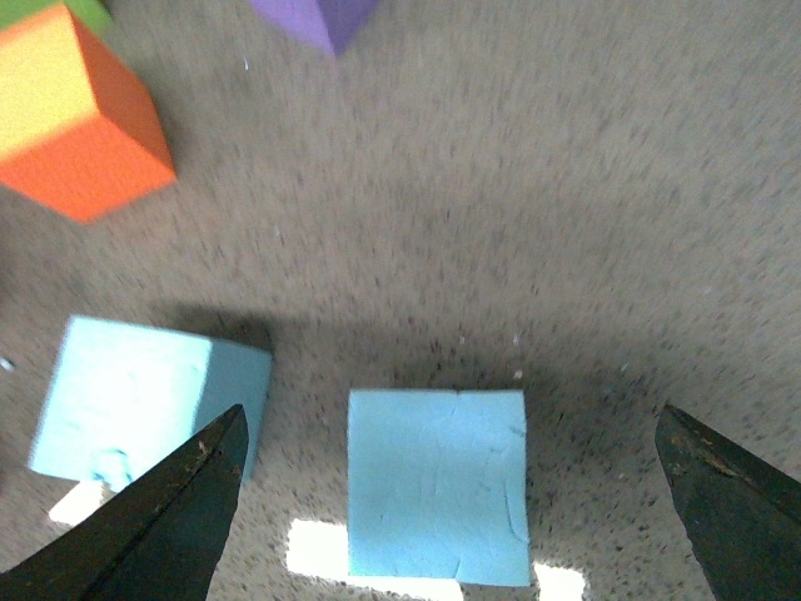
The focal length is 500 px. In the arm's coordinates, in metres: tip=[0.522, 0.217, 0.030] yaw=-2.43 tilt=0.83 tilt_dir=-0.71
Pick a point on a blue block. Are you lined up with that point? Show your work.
Blue block: at (434, 456)
Going straight down, the gripper lands at: (455, 432)
Gap right in the image ≈ -0.006 m
Gap up in the image ≈ -0.007 m
Image right, in the arm's axes = (cos(yaw), sin(yaw)) = (cos(-2.43), sin(-2.43)) = (-0.757, -0.653)
Image up, in the arm's axes = (-sin(yaw), cos(yaw)) = (0.653, -0.757)
Move = gap right * image right + gap up * image up = -0.006 * (-0.757, -0.653) + (-0.007) * (0.653, -0.757) = (0.000, 0.009) m
New position = tip + move = (0.522, 0.217) + (0.000, 0.009) = (0.522, 0.226) m
Distance to move = sqrt(0.000^2 + 0.009^2) = 0.009 m
Lined up (within 0.02 m)? 0.009 < 0.02, so yes
